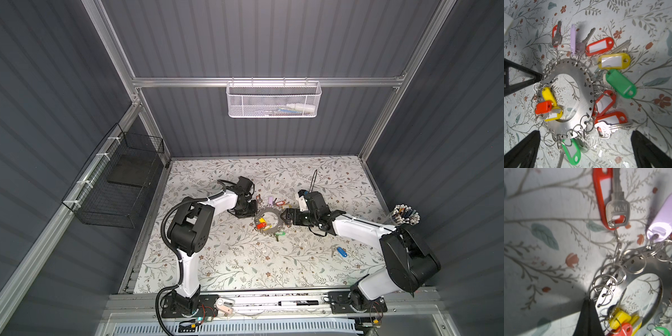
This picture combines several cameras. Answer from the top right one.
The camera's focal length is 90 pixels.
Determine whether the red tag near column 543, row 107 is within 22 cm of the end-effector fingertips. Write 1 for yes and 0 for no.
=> 1
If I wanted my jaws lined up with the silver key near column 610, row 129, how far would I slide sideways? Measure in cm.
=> 3.8 to the right
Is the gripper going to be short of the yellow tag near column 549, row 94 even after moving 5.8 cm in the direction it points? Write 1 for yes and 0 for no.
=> 1
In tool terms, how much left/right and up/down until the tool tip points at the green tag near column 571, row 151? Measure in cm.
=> 2.4 to the left, 8.9 down
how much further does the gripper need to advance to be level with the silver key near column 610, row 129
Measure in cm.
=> 3.3
